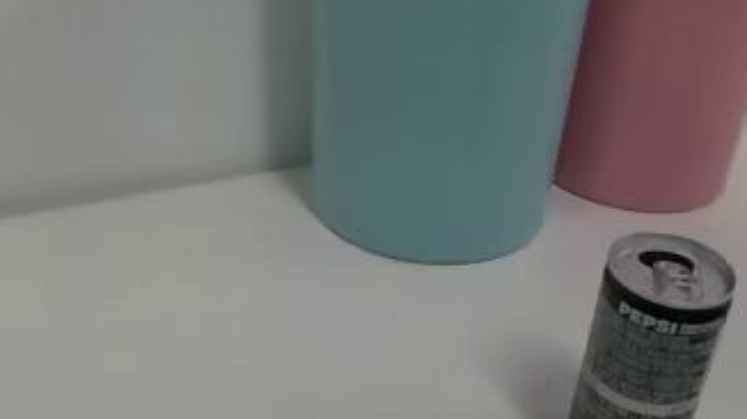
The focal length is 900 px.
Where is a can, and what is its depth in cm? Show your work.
Position in the image: (649, 358)
Edges: (586, 347), (706, 377)
Size in the image = √((706 − 586)² + (377 − 347)²) = 124 px
Real size ≈ 5.1 cm
Depth = focal length × real size / size in the image = 900 × 5.1 / 124 = 37.0 cm
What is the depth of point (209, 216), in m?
0.545
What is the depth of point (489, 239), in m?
0.537
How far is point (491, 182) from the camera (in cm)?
51.5
